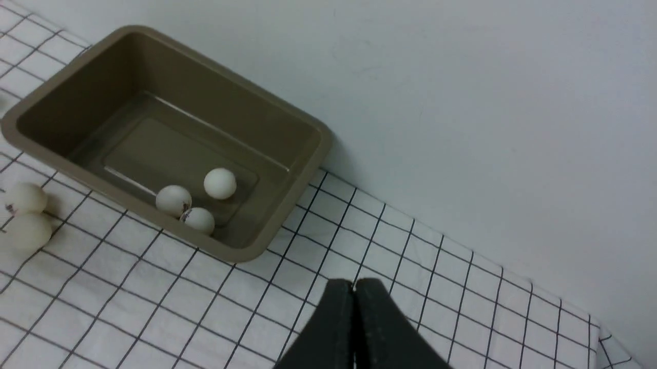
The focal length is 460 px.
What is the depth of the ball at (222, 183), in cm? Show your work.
Actual size: about 3.9 cm
Endpoints: (203, 183), (236, 183)
Apparent size = 236 - 203 = 33 px
Depth = focal length * actual size / apparent size = 460 * 3.9 / 33 = 54.4 cm
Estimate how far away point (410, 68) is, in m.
0.481
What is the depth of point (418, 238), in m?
0.664
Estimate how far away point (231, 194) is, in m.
0.593
